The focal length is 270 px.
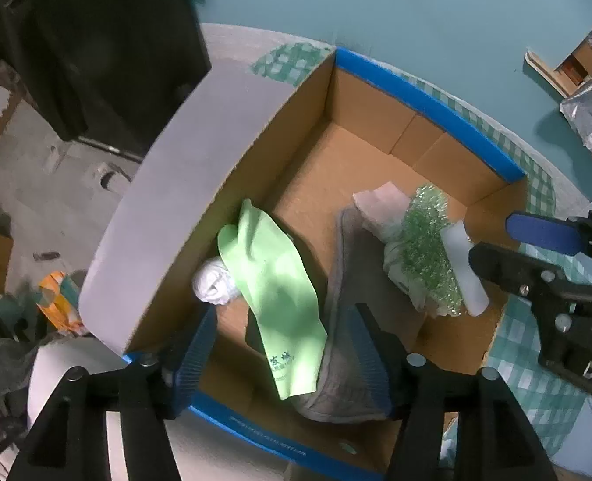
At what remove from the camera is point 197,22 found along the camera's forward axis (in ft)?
2.20

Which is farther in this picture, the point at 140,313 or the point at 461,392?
the point at 140,313

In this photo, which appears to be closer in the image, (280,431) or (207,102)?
(280,431)

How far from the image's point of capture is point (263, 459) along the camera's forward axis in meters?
0.51

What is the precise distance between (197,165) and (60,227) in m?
1.23

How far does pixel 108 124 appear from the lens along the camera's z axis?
0.62 meters

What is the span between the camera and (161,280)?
14.9 cm

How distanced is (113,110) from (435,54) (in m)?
0.93

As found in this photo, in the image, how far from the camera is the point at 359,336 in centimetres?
9.8

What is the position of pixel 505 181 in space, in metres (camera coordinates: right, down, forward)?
(0.218, -0.059, 0.211)

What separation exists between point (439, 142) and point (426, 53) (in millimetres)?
610

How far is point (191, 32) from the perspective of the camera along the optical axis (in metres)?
0.67

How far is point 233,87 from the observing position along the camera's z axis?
0.30m

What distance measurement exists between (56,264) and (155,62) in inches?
40.41

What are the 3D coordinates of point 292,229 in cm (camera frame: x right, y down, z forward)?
(-0.4, -1.2, 27.4)

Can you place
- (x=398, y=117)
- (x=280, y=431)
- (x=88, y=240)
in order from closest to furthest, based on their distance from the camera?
1. (x=280, y=431)
2. (x=398, y=117)
3. (x=88, y=240)

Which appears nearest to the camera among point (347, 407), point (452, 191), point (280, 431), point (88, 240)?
point (280, 431)

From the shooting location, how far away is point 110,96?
1.670ft

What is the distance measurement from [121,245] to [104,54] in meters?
0.55

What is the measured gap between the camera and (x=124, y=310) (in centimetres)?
24.2

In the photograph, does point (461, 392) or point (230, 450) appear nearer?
point (461, 392)

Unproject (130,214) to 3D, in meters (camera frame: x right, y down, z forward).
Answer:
(-0.187, -0.029, 0.263)

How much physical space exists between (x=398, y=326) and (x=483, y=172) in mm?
180
